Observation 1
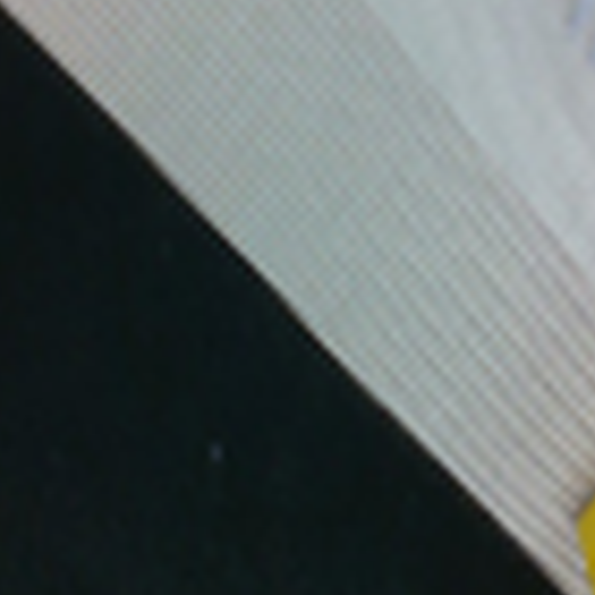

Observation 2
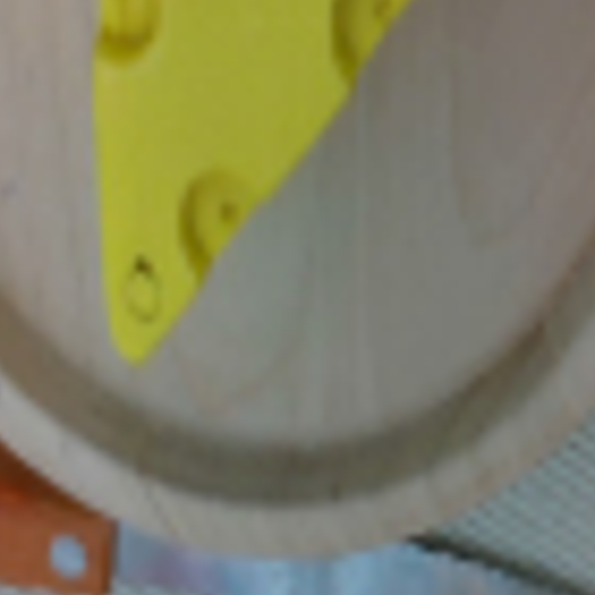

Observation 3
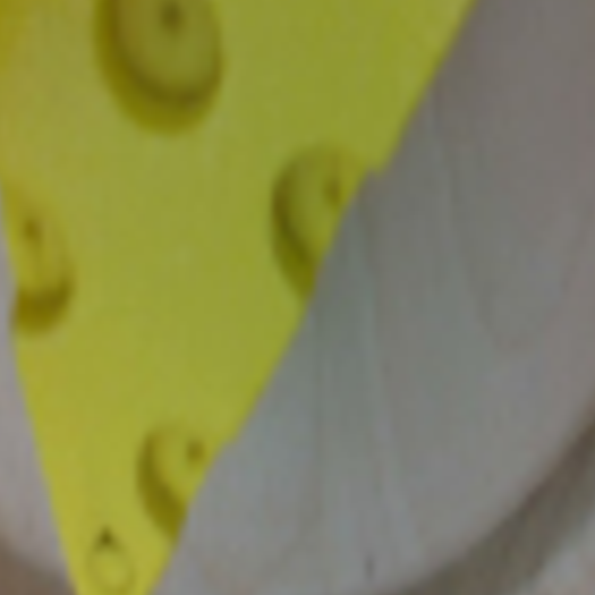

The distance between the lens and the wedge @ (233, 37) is 2.9 in.
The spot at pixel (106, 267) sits 3.2 in from the camera.
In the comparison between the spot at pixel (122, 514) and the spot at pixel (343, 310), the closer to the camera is the spot at pixel (122, 514).
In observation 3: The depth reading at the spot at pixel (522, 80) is 4.2 in.
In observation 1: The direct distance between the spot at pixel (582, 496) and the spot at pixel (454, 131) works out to 2.8 in.
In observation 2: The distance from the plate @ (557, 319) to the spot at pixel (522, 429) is 0.5 in.
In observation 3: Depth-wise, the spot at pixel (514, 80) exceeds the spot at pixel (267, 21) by 1.3 in.
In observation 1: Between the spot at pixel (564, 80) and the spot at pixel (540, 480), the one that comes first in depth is the spot at pixel (564, 80).
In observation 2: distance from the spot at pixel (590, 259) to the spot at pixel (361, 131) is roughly 1.3 in
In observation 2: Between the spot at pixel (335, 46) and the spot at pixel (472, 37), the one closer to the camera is the spot at pixel (335, 46).
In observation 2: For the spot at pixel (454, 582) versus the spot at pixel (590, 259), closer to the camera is the spot at pixel (590, 259).
